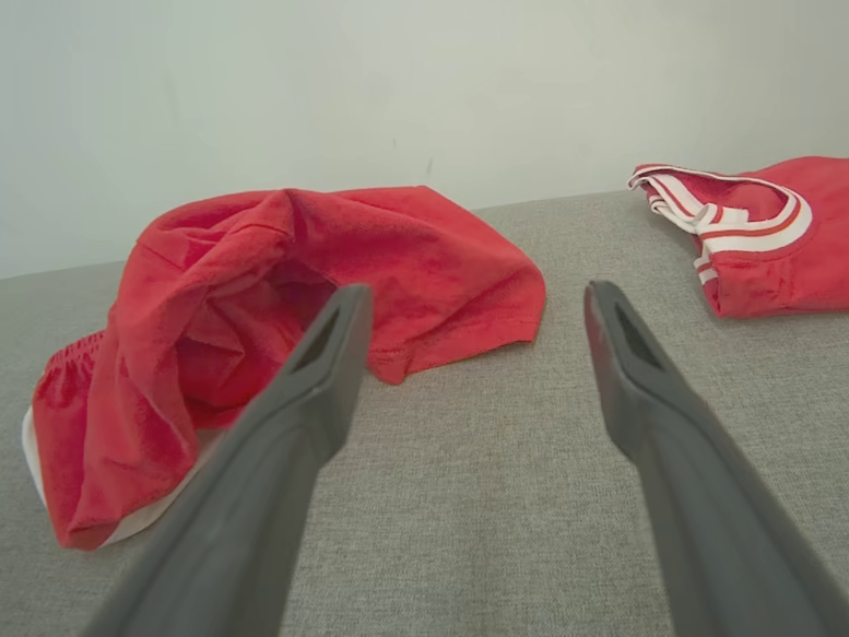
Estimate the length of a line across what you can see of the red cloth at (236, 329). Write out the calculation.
Real span ~ 23.0 cm
Endpoints: (33, 426), (474, 217)
Apparent span = sqrt((474 - 33)**2 + (426 - 217)**2) = 488 px
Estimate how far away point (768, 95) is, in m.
0.572
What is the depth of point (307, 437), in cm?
7.9
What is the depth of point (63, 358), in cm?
25.6
